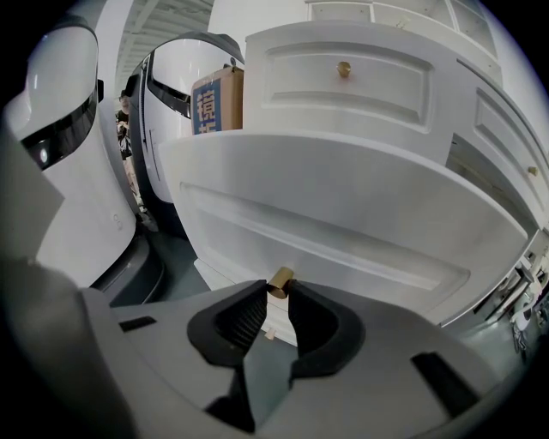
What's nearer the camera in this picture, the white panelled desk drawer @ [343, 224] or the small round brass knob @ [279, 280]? white panelled desk drawer
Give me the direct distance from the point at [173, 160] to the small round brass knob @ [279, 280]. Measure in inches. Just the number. 7.0
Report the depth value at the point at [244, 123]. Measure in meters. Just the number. 0.230
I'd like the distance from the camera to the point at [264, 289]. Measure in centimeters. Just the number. 9.6
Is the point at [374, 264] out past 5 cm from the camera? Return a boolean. True
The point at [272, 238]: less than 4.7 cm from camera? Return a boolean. False
